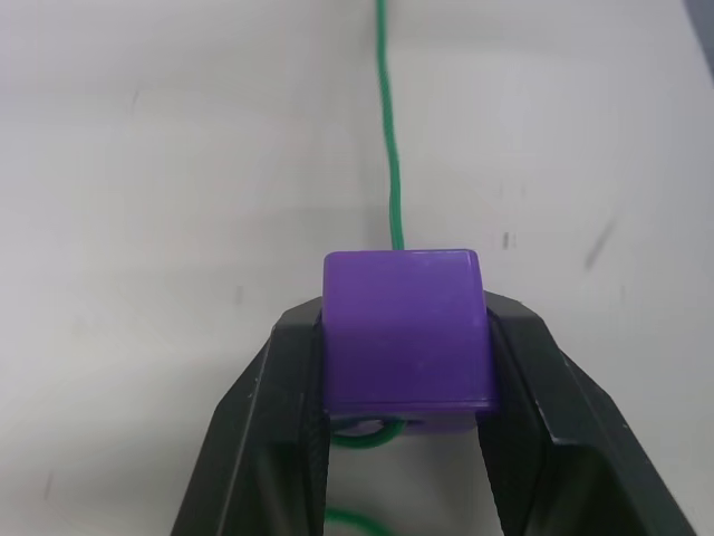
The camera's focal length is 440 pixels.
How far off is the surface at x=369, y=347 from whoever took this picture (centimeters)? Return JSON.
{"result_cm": 7.5}
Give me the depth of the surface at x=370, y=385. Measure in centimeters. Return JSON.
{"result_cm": 7.2}
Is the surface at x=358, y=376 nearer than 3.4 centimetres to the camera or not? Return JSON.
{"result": false}
